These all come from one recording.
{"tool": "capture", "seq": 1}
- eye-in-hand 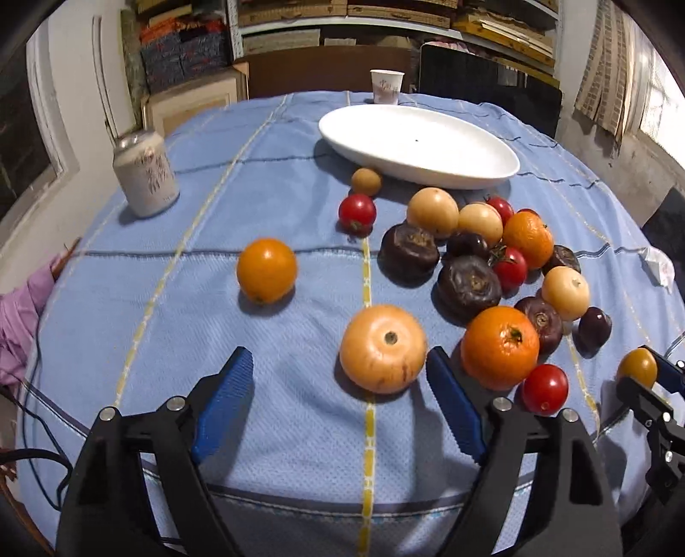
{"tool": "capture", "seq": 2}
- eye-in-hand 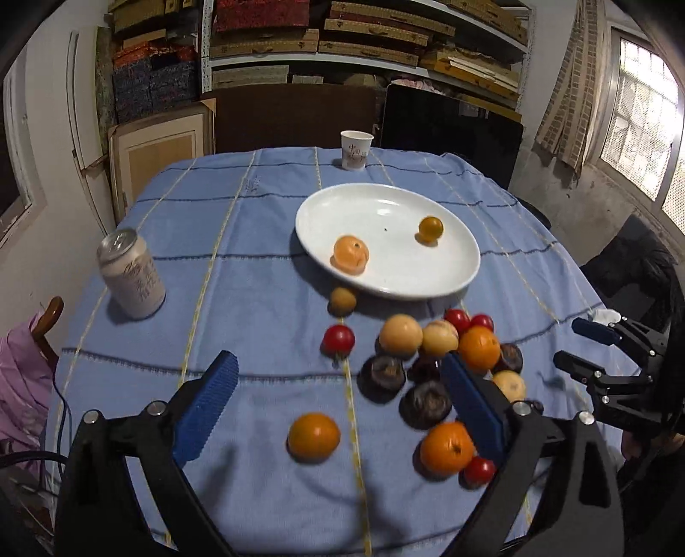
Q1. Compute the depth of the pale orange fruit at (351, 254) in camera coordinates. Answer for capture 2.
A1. 293mm

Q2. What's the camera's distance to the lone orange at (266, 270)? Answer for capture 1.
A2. 140mm

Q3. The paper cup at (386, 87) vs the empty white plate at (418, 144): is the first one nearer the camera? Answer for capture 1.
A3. no

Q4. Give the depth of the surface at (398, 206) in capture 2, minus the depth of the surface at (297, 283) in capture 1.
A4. 253mm

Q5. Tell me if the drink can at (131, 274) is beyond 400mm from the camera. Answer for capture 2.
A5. no

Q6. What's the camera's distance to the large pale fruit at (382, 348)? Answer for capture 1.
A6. 112mm

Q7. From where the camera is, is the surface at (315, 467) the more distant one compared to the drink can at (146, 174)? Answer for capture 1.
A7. no

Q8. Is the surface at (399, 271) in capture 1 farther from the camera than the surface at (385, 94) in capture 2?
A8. no

